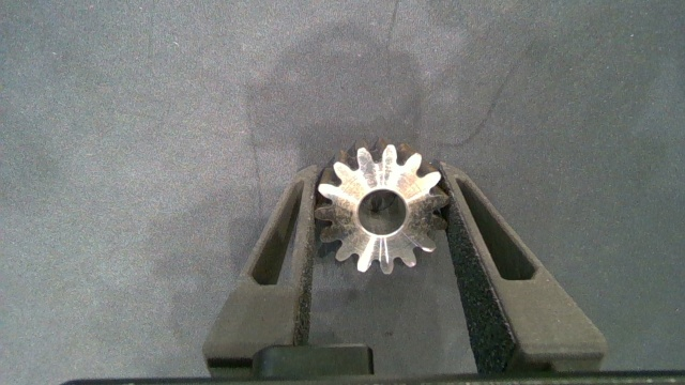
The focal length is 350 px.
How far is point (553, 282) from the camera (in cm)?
7.3
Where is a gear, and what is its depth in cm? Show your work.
Pixel: (371, 228)
Edge pixels: (373, 260), (390, 144)
Span in the image = sqrt((390 - 373)^2 + (260 - 144)^2) = 117 px
Actual span ≈ 3.7 cm
Distance from the camera = focal length * actual span / span in the image = 350 * 3.7 / 117 = 11.1 cm
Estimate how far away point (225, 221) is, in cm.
13.3
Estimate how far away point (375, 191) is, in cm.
11.4
